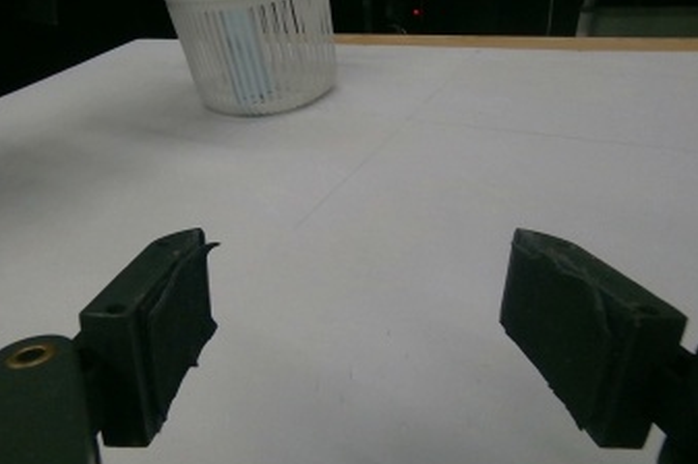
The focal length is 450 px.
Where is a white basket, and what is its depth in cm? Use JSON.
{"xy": [255, 40], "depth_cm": 32.2}
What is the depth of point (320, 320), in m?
0.187
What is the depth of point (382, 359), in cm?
16.8
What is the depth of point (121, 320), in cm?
6.5
